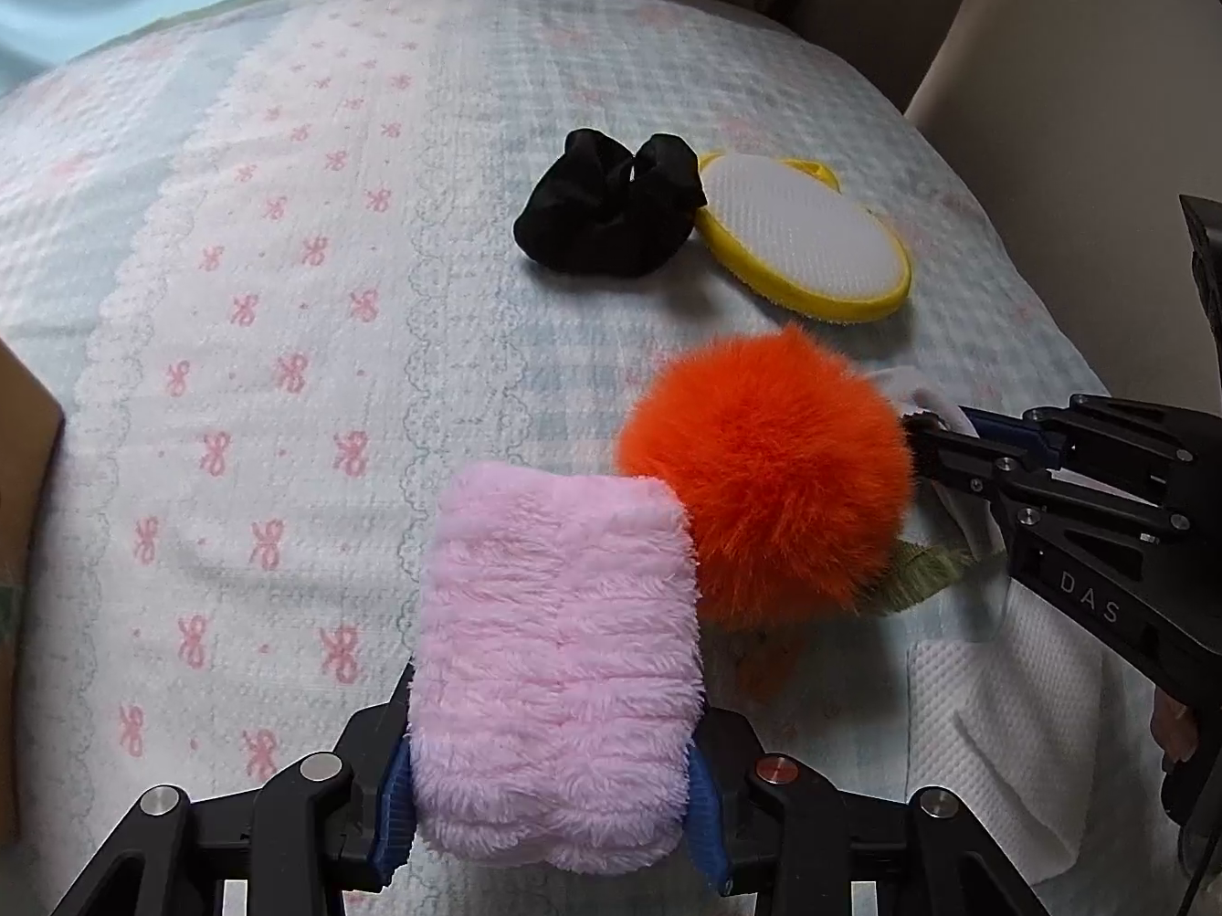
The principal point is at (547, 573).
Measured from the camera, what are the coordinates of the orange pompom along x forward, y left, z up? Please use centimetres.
(10.4, -4.6, 1.2)

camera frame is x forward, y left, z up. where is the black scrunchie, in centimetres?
(18.0, -2.0, 11.1)

